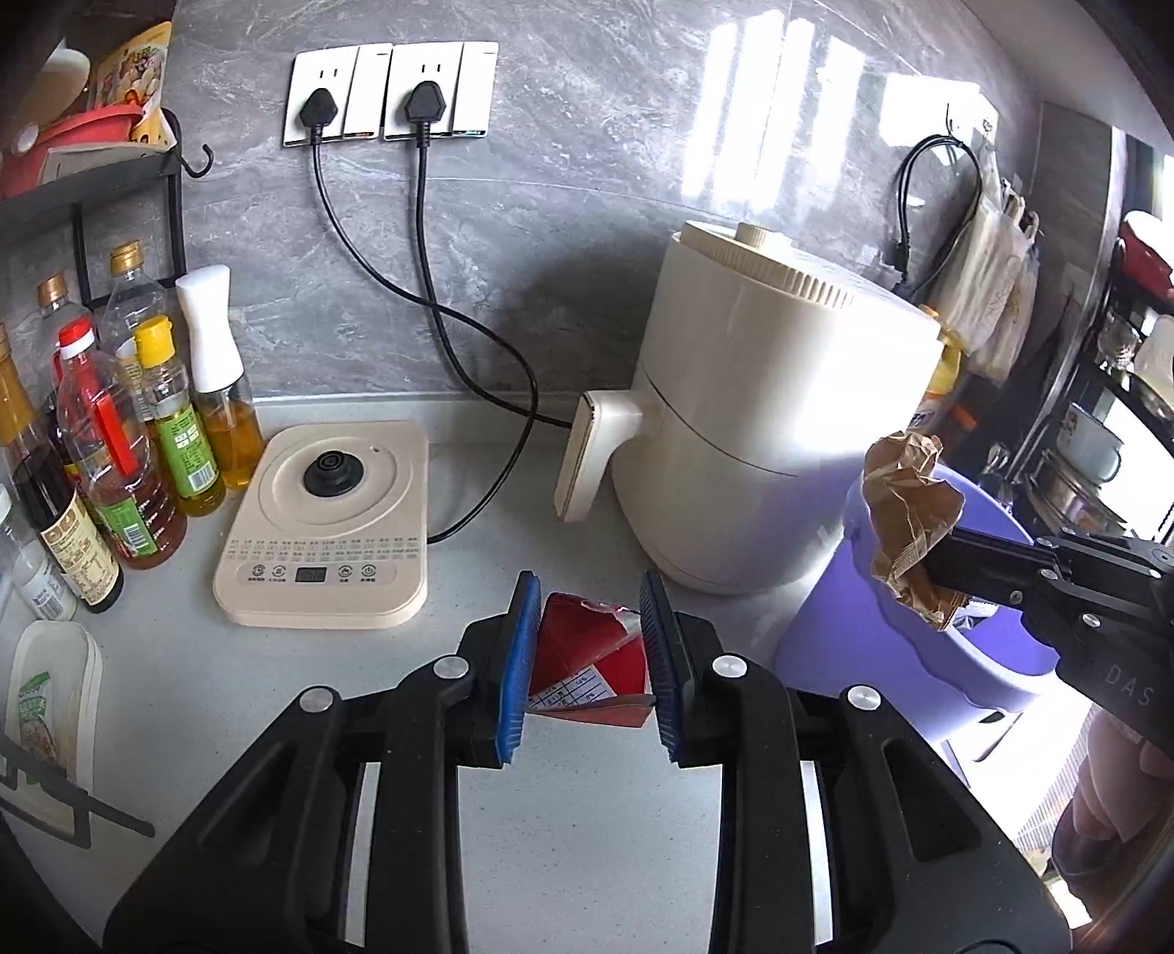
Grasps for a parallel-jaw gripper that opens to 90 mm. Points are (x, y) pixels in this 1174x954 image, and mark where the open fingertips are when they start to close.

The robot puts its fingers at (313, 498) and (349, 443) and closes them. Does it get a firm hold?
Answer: Yes

